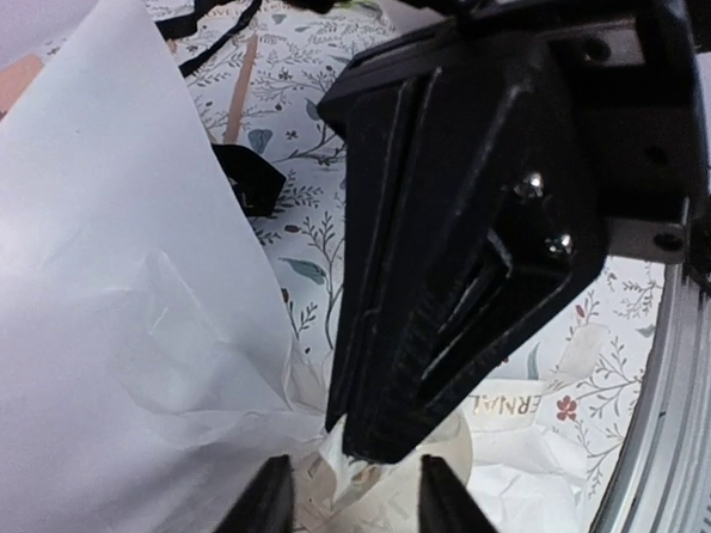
Can you tell how far the surface at column 287, row 503 is from the camera? (Unit: centimetres) Return JSON.
=> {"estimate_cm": 8.2}
More than 20 cm between the camera and the surface at column 284, row 49? Return JSON.
=> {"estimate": true}
what depth is the surface at column 590, row 427 at
(Unit: centimetres) Return JSON.
=> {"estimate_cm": 22.9}
From this vantage point, how far off is the surface at column 265, row 201? (Unit: centimetres) Return JSON.
=> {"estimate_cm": 27.3}
Find the distance between the surface at column 287, row 503 and the surface at column 255, row 434. (Unit: centimetres) Return JSON.
=> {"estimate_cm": 5.2}
